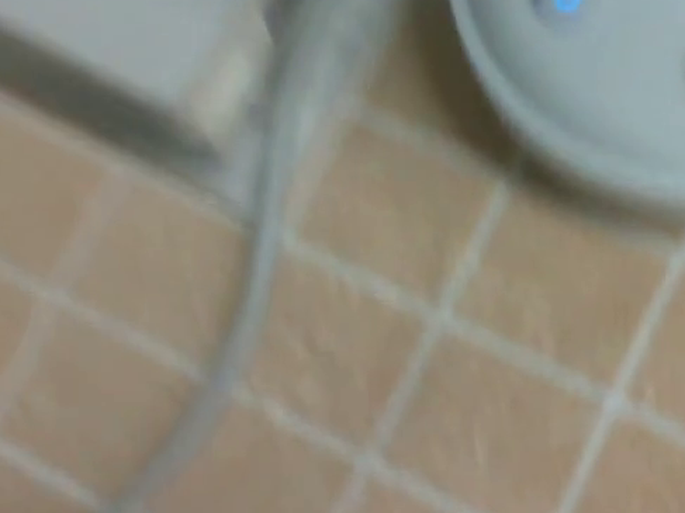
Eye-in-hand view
the spot at pixel column 502, row 34 z-depth - 30 cm.
the spot at pixel column 325, row 100 depth from viewpoint - 34 cm.
the spot at pixel column 159, row 61 camera distance - 31 cm.
the spot at pixel column 643, row 61 z-depth - 29 cm.
